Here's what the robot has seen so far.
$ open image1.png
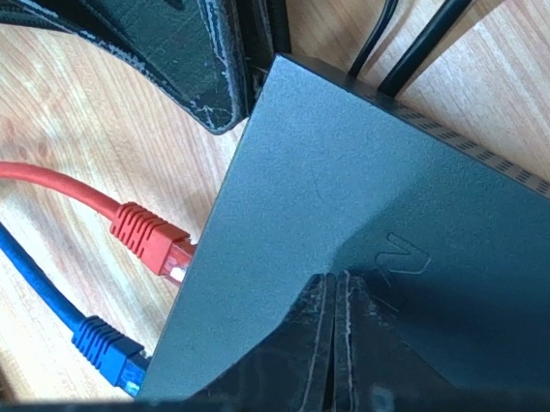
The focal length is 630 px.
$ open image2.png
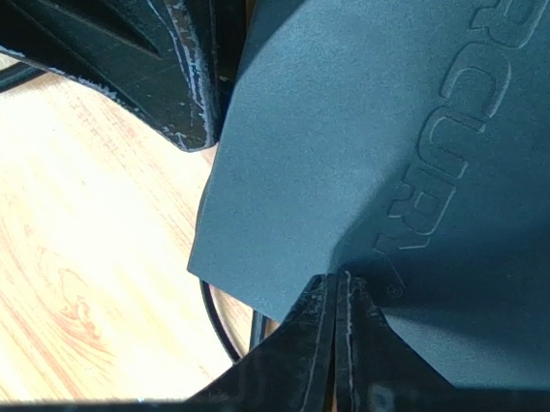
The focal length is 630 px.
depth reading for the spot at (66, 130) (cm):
22.1
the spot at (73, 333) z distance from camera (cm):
25.7
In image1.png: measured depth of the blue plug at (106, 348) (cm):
21.2
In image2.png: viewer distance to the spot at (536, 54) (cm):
11.6
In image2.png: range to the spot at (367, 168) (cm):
13.9
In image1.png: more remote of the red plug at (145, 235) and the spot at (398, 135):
red plug at (145, 235)
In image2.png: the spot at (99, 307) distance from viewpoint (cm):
24.4
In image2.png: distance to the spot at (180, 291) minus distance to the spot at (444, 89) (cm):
9.4
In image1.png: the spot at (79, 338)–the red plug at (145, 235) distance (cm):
5.6
